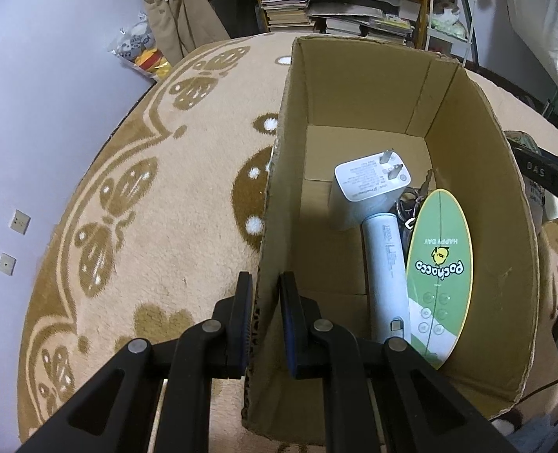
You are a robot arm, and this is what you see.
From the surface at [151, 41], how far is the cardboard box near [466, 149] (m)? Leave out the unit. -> 1.154
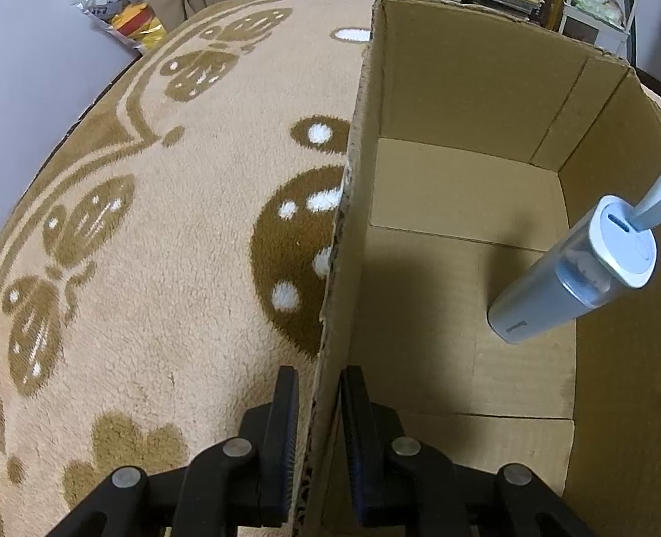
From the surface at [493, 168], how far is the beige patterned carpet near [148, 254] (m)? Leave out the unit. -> 0.236
